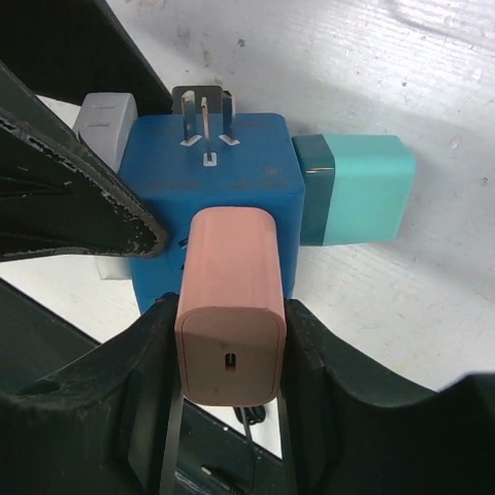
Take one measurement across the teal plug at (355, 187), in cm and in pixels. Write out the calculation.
Real span: about 4.2 cm
Edges: (352, 135), (360, 243)
Span in the image = sqrt((360 - 352)^2 + (243 - 135)^2) = 108 px
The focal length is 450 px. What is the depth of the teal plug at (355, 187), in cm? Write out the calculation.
Distance = focal length * real span / span in the image = 450 * 4.2 / 108 = 17.5 cm
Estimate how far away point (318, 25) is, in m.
0.21
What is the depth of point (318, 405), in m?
0.08
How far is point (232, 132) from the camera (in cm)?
16.0
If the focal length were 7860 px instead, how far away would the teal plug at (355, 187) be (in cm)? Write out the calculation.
Distance = focal length * real span / span in the image = 7860 * 4.2 / 108 = 305.7 cm
